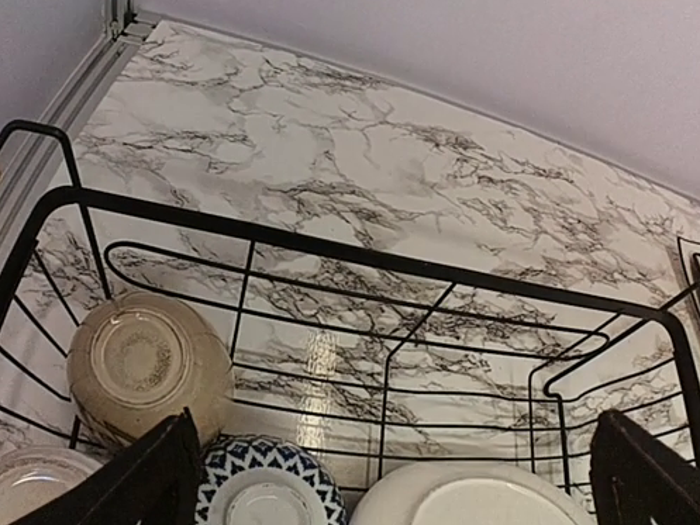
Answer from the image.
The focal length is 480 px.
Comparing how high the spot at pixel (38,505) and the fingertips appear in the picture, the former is lower.
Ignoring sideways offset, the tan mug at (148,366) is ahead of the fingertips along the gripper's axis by 11 centimeters.
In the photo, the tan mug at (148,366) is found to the left of the gripper.
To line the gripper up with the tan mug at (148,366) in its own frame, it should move 14 centimeters left and 9 centimeters down.
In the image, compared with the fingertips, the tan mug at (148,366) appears higher.
